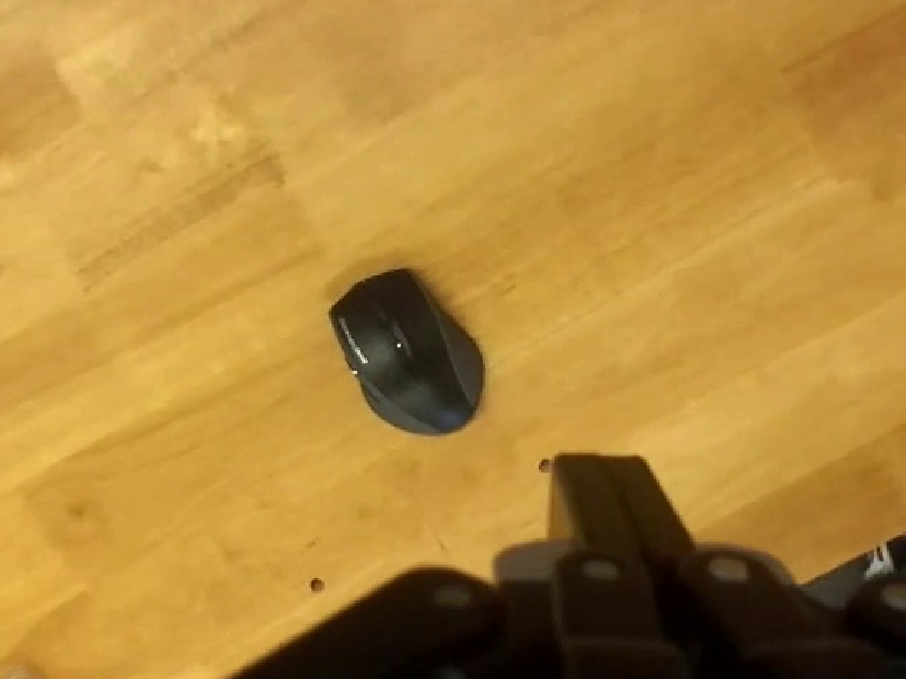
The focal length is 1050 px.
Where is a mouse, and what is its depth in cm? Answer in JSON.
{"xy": [410, 351], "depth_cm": 59.5}
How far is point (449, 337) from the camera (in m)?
0.598
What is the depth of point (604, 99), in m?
0.597
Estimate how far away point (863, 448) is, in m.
0.656
